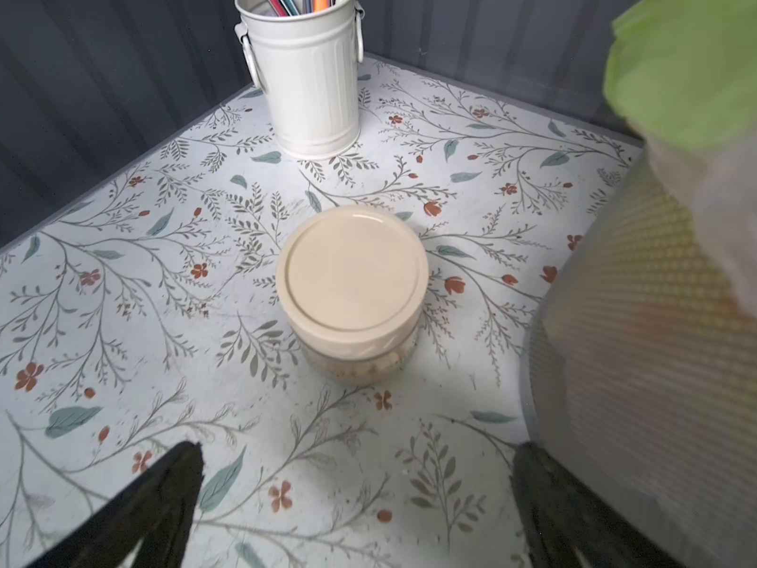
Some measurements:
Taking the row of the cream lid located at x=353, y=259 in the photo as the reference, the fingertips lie below it.
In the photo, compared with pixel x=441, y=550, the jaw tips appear higher.
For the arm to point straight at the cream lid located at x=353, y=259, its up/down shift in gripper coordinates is 2.3 cm up.
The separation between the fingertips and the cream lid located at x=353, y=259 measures 9.2 cm.
